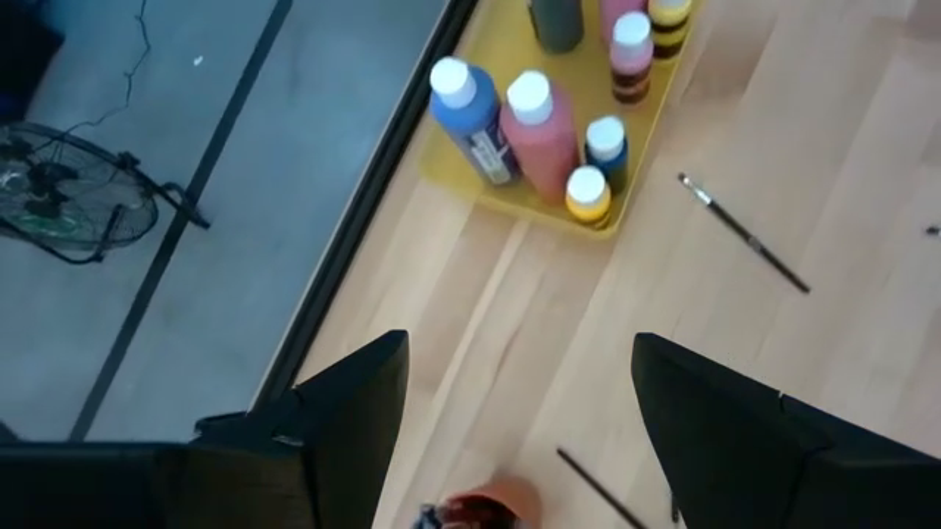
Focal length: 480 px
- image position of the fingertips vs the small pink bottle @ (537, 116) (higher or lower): lower
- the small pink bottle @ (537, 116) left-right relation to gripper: right
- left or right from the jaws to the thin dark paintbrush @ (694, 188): right
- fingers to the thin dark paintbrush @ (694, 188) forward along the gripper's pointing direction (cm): 32.1
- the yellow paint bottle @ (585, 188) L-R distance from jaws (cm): 7.0 right
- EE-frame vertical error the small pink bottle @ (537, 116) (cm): 4.3 up
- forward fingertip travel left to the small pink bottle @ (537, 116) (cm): 23.0
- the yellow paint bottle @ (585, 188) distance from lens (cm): 34.6
